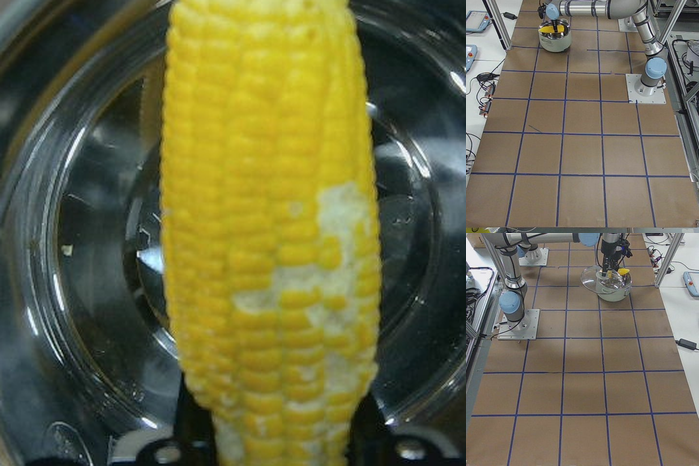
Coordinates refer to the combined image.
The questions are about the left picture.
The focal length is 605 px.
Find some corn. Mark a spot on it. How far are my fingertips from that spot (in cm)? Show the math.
Where the fingertips would meet: at (269, 400), depth ≈ 16.0 cm
Corn: at (272, 208), depth ≈ 11.0 cm
Ahead = object depth − fingertip depth = 11.0 − 16.0 = -5.0 cm
Right of the fingertips ≈ -0.3 cm
Down from the fingertips ≈ -5.3 cm
Straight-line distance = √(ahead² + right² + down²) = √((-5.0)² + (-0.3)² + (-5.3)²) = 7.3 cm
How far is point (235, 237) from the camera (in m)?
0.112
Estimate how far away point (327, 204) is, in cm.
11.0
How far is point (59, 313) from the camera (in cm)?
23.7
